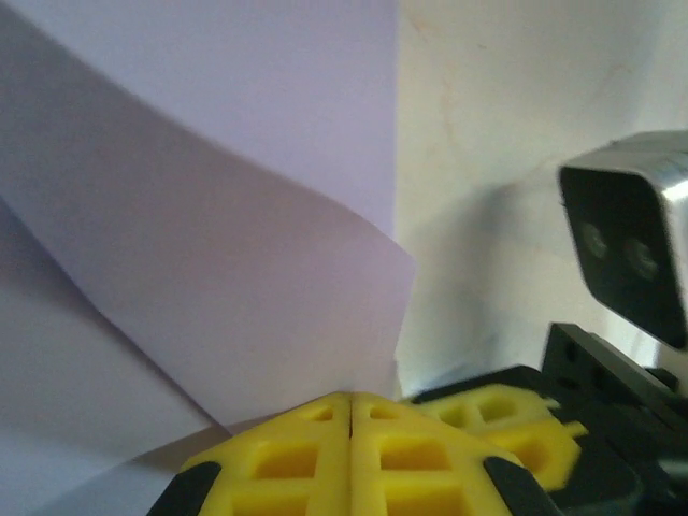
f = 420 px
In the eye-in-hand camera, the up/down gap between the gripper's aim and the paper at (216, 269) is 4 cm up.
Relative to my fingers, the paper at (216, 269) is on my left.
